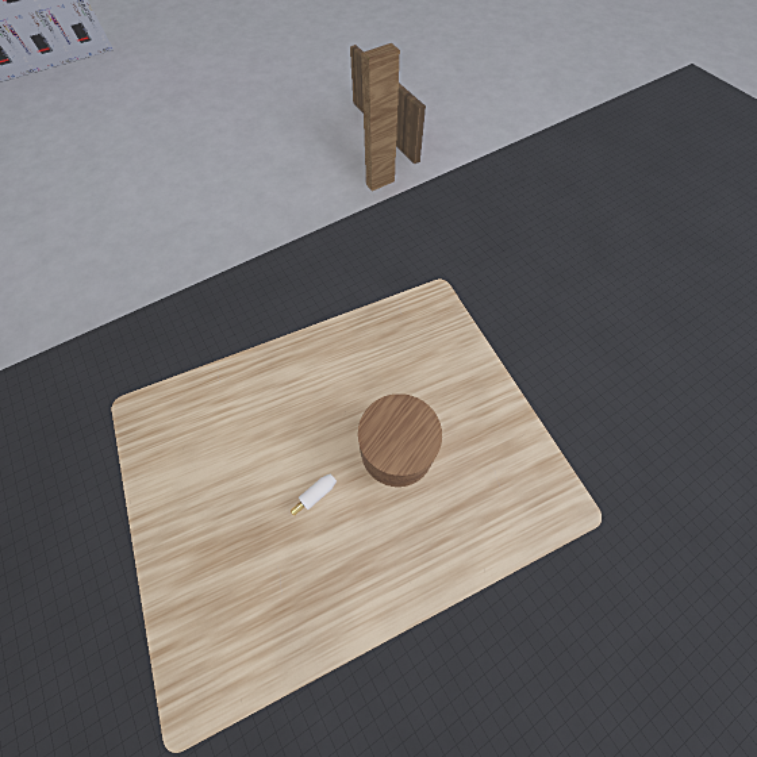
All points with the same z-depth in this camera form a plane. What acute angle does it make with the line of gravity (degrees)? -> 65
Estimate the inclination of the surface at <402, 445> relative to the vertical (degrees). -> 90
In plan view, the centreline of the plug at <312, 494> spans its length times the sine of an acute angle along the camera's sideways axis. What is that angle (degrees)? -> 49
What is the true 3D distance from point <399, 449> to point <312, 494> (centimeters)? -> 8
